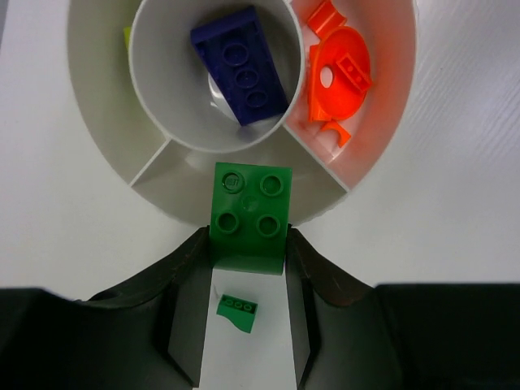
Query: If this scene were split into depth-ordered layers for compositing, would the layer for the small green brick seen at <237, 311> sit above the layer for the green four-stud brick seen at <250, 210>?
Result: no
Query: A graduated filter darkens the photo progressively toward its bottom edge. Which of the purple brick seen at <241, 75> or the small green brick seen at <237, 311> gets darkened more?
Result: the small green brick
